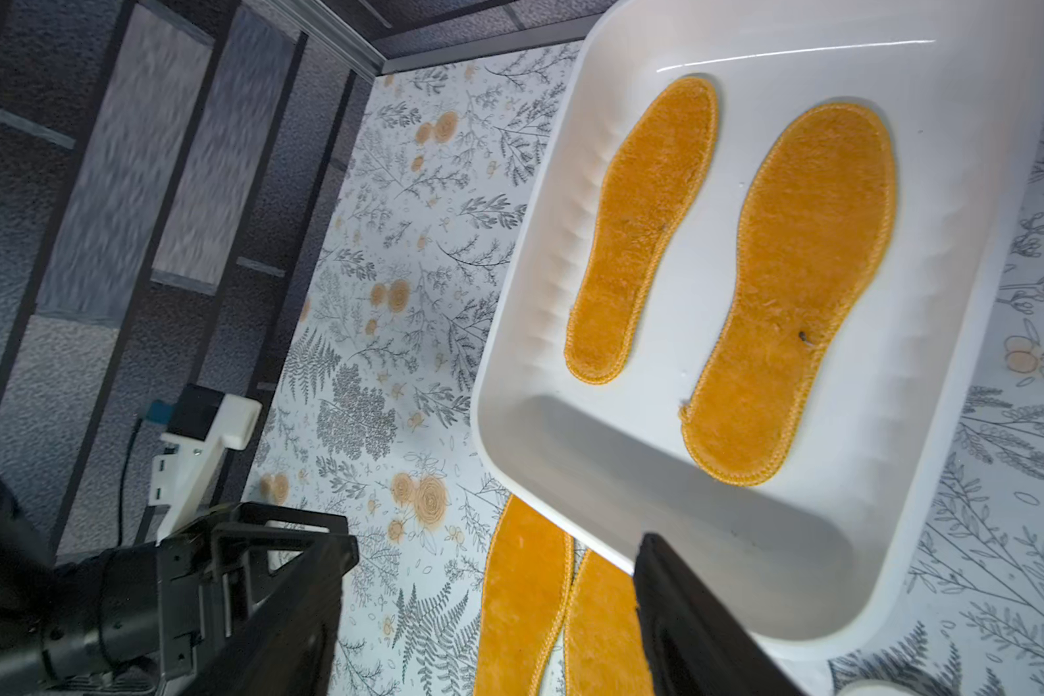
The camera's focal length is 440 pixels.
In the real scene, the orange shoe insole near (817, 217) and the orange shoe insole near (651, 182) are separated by 0.113 metres, point to point.
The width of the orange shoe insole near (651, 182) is 0.061 metres.
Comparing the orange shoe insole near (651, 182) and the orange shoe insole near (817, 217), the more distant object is the orange shoe insole near (651, 182).
